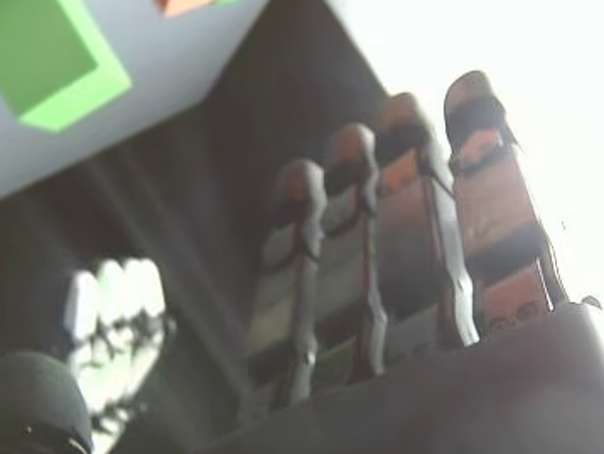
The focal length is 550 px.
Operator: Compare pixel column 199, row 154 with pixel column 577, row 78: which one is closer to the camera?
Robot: Pixel column 577, row 78.
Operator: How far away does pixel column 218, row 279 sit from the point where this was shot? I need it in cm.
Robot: 88.5 centimeters.
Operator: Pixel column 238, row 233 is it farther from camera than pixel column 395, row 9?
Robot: Yes.
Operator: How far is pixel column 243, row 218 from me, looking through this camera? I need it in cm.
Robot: 90.8 centimeters.
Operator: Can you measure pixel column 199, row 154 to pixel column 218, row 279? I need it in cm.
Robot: 19.9 centimeters.
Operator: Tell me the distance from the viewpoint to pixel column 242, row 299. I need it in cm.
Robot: 89.0 centimeters.
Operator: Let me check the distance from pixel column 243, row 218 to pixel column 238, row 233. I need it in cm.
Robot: 2.6 centimeters.
